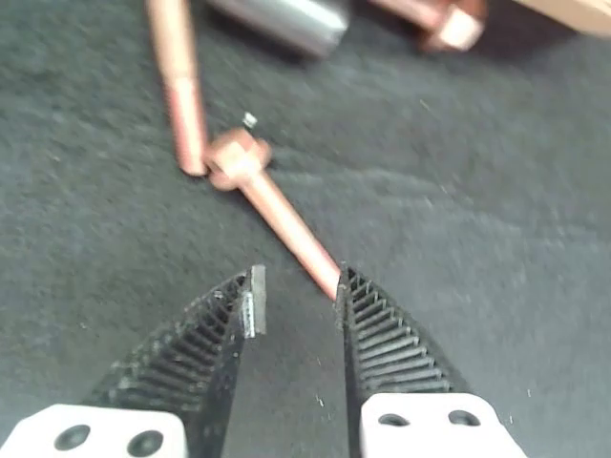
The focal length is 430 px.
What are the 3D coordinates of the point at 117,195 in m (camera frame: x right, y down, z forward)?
(-0.055, -0.009, 0.133)

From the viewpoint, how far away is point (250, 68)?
11.8cm

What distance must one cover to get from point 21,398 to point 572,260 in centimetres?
20.1

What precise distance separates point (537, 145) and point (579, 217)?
1.15 inches

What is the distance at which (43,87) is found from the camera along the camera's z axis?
12.0 cm

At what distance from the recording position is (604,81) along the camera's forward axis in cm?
11.9

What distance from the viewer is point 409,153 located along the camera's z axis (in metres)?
0.13

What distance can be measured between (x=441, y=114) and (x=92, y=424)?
0.11m

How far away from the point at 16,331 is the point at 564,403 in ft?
0.67

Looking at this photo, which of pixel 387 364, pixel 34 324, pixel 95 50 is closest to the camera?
pixel 387 364

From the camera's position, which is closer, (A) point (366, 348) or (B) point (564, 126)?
(A) point (366, 348)

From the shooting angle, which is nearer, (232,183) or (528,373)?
(232,183)

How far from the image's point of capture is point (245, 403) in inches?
6.46

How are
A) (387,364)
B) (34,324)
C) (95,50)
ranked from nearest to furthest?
(387,364), (95,50), (34,324)

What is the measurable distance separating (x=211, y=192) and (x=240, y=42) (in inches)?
1.71

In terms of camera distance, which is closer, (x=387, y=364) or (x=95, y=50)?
(x=387, y=364)

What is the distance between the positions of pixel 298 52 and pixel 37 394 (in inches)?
6.02

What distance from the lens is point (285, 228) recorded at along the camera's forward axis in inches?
5.13

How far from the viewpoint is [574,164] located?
128mm

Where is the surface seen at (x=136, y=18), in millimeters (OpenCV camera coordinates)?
(-42, -53, 113)

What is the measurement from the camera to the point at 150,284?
145mm

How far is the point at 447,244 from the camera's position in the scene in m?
0.14

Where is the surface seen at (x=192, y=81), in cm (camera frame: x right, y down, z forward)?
(-2.8, -3.8, 11.6)
